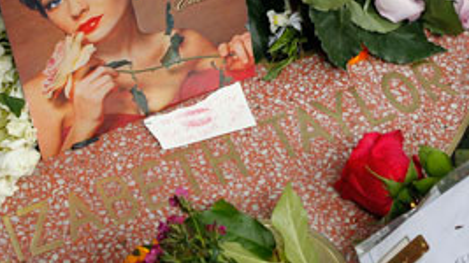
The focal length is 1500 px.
Q: Whats the length of the paper note card @ (202, 120)
Reply in plain English.
A: The longest visible dimension of the paper note card @ (202, 120) is 0.1 m.
